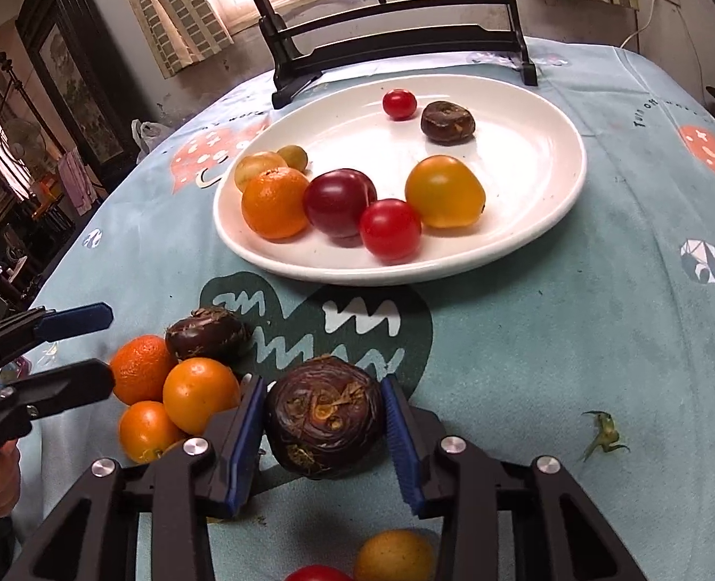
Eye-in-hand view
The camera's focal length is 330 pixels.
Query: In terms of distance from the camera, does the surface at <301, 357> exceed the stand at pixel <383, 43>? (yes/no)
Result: No.
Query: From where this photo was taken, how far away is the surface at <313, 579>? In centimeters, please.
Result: 7.3
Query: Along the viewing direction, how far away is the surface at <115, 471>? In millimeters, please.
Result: 54
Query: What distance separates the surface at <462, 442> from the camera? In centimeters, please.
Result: 7.8
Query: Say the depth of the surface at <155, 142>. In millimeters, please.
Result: 953
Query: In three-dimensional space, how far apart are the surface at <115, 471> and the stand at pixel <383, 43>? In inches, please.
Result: 20.0
